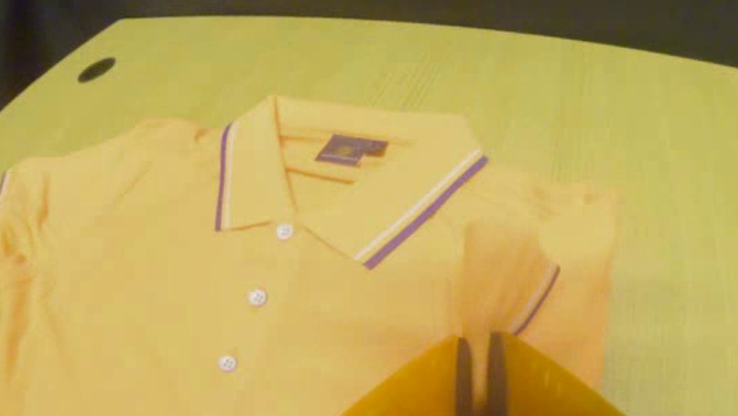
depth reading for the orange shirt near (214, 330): 7.9 in
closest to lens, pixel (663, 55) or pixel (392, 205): pixel (392, 205)
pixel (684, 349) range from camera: 5.9 in
